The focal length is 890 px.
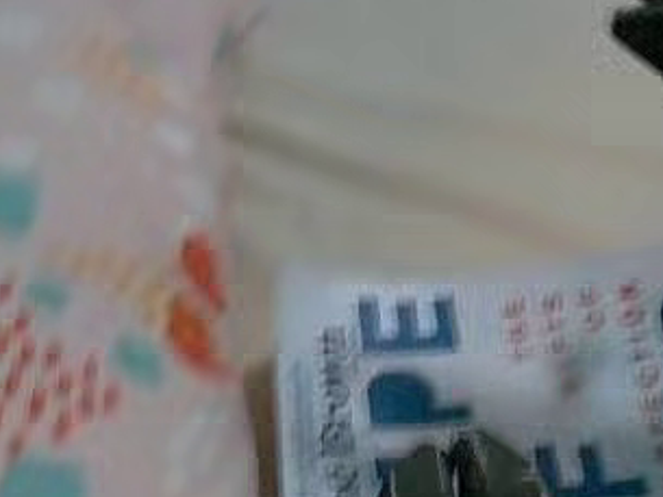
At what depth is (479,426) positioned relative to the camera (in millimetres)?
333

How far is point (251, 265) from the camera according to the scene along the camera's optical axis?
44.6cm

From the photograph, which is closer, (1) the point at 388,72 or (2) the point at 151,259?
(2) the point at 151,259

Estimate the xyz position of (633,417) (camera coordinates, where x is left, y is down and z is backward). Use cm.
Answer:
(-11.7, 6.6, -33.3)

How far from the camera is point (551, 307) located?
35.7cm

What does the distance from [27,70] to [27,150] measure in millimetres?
64

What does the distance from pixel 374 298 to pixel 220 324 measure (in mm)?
70

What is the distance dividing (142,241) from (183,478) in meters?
0.096

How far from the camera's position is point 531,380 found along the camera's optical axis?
0.343m

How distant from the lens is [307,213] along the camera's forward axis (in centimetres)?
48.1

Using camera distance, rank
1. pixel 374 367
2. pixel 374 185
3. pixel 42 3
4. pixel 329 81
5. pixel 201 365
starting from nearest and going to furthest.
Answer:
pixel 201 365 < pixel 374 367 < pixel 42 3 < pixel 374 185 < pixel 329 81

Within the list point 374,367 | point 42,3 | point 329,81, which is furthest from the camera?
point 329,81

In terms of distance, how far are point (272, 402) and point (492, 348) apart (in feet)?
0.302

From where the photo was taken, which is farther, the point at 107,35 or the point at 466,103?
the point at 466,103

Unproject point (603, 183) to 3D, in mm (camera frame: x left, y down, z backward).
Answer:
(-156, -37, -503)

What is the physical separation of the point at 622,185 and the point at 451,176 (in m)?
0.098

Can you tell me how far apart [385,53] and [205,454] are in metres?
0.428

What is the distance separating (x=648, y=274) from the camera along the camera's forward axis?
1.157ft

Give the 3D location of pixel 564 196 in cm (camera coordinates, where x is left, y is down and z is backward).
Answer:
(-13.1, -2.9, -49.4)

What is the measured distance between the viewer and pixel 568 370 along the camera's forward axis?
344mm

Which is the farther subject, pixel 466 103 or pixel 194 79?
pixel 466 103

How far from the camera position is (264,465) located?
332 millimetres

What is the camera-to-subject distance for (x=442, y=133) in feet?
1.777
